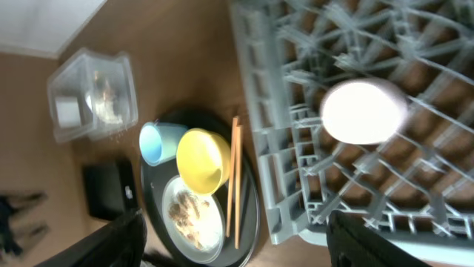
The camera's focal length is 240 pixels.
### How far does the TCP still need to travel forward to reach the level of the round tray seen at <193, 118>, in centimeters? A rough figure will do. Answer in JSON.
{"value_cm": 39}

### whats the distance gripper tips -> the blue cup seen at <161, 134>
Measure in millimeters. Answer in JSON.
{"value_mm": 375}

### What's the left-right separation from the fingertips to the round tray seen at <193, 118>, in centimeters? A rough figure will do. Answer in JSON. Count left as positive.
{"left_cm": 9}

